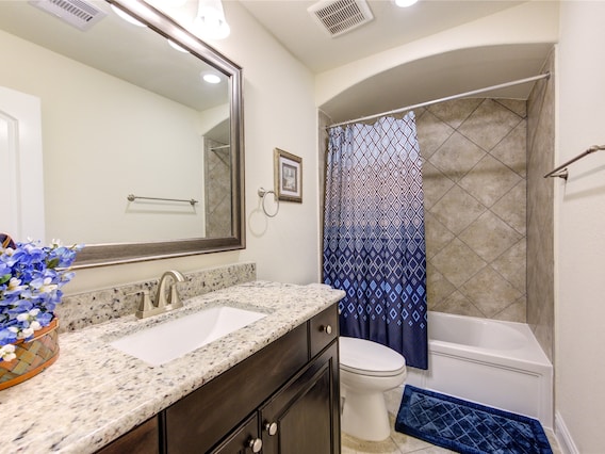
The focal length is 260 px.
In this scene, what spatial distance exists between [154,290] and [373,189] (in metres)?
1.49

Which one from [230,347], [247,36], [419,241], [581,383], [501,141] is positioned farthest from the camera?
[501,141]

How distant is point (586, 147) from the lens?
1.09 meters

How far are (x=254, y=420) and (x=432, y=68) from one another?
7.09 ft

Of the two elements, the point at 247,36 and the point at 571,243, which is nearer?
the point at 571,243

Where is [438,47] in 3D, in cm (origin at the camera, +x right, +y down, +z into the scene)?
(84, -110, 161)

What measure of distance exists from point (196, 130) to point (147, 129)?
216 millimetres

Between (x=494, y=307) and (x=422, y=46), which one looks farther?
(x=494, y=307)

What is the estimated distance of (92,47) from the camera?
0.88 m

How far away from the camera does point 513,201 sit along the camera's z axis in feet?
6.73

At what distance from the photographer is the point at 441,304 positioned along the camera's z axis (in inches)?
90.3

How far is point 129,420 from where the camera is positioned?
0.42m

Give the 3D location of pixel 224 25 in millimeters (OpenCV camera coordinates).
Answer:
(-323, -838, 1107)

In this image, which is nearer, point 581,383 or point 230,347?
point 230,347

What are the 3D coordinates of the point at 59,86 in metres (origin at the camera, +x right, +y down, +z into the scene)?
(-0.73, -0.42, 0.80)

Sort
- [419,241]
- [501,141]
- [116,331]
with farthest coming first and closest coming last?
1. [501,141]
2. [419,241]
3. [116,331]

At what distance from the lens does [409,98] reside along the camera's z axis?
2.16 metres

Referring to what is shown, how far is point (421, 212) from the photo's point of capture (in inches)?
69.3

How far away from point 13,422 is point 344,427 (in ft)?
5.06

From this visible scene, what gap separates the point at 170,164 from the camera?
1.09 meters

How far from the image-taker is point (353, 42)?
5.53 ft

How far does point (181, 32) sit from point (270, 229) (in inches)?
39.3

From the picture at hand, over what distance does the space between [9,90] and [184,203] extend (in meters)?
0.57
